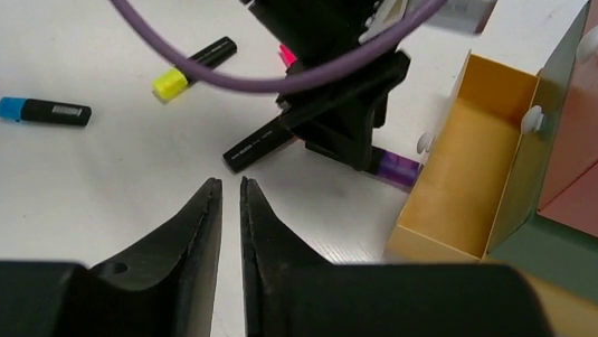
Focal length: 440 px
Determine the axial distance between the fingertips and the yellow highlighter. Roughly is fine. 27 centimetres
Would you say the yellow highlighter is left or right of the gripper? Left
